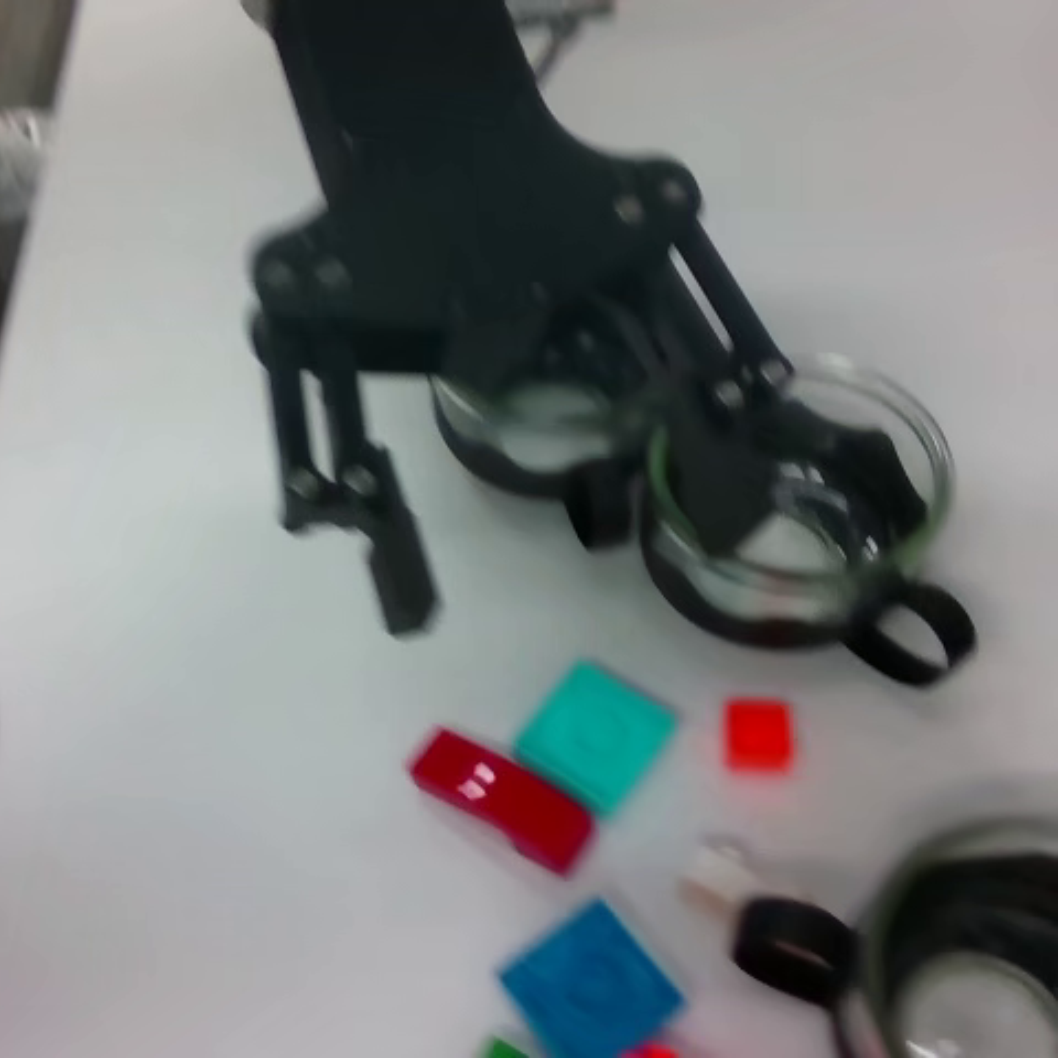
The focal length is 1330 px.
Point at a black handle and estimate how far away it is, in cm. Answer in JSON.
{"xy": [933, 605], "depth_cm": 33.4}
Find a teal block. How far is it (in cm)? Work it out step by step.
Location: (596, 732)
Opposite edges: (544, 702), (645, 769)
Size in pixels = √((645 − 544)² + (769 − 702)²) = 121 px
Physical size ≈ 3.1 cm
Depth = focal length × physical size / size in pixels = 1330 × 3.1 / 121 = 34.1 cm
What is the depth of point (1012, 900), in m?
0.306
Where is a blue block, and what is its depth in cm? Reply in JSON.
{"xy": [596, 997], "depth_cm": 31.2}
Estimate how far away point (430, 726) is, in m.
0.365
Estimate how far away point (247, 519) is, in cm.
41.1
